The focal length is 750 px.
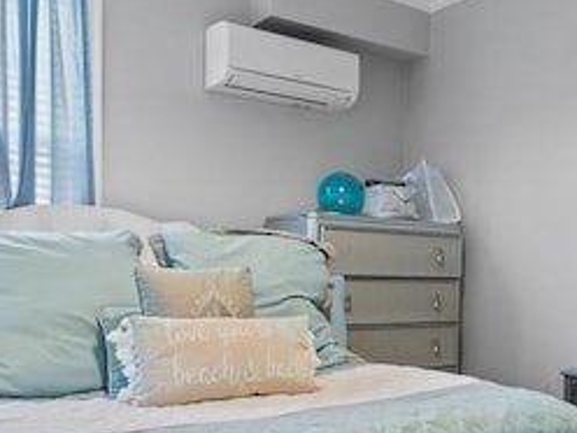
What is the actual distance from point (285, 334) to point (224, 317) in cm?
21

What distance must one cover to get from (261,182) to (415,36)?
3.78ft

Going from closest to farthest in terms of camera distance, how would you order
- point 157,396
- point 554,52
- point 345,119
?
1. point 157,396
2. point 554,52
3. point 345,119

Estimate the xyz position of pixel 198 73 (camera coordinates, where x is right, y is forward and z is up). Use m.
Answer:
(-0.39, 3.46, 0.63)

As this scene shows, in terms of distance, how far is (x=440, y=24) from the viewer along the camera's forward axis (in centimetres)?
396

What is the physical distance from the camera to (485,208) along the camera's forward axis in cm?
364

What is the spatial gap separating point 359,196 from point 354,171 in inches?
12.6

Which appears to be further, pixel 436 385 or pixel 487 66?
pixel 487 66

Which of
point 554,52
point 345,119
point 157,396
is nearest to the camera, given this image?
point 157,396

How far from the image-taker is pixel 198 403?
1862mm

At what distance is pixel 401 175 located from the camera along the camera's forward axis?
4113 mm

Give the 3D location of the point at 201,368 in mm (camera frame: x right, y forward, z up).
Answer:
(-217, 1915, -391)

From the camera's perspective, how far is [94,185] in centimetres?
311

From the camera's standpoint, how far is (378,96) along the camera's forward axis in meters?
4.05

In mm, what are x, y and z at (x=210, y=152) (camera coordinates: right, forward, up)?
(-342, 3480, 284)

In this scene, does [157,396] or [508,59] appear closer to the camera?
[157,396]

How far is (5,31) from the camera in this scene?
2946 millimetres

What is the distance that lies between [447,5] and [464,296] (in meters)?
1.51

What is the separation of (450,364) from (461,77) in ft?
4.76

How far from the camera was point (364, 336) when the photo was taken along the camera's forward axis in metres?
3.33

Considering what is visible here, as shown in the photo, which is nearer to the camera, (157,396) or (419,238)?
(157,396)

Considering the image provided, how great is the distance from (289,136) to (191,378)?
201 cm

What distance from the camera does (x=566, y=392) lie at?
8.94 feet
